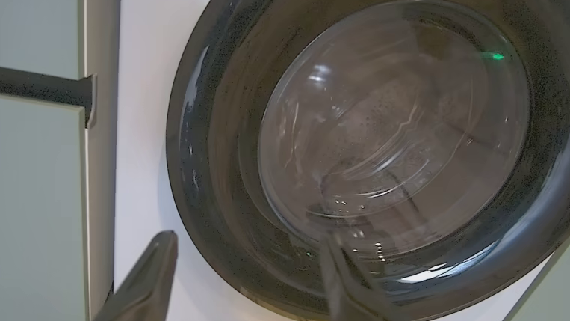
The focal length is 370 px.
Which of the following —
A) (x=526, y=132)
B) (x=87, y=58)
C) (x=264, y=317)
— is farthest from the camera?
(x=264, y=317)

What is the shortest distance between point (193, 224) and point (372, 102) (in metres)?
0.239

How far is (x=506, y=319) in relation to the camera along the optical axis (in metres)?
0.573

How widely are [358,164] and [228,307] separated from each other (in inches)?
10.54

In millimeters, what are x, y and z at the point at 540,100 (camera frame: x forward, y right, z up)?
(397, 259, 60)

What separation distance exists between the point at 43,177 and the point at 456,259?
0.499 metres

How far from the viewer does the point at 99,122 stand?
1.274 ft

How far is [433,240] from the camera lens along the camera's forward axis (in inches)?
18.24

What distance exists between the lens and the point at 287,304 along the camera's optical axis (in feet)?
1.495

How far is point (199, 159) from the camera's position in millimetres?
368

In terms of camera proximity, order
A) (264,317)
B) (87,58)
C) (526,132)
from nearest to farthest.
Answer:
1. (87,58)
2. (526,132)
3. (264,317)

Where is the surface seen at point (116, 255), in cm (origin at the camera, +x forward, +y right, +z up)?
(44.1, -21.6, -12.2)

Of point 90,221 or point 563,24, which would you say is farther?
point 90,221

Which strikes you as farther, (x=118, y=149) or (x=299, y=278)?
(x=299, y=278)

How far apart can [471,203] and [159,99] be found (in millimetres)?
379

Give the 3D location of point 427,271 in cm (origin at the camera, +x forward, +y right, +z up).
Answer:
(46.5, 17.8, -14.1)

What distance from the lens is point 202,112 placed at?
1.143ft

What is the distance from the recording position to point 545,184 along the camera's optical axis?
0.425 metres

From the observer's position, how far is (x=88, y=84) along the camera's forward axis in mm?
362

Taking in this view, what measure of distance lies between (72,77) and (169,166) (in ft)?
0.418

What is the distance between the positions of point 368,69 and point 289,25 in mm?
102

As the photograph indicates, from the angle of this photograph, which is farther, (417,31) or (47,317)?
(47,317)

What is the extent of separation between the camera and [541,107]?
1.308 feet
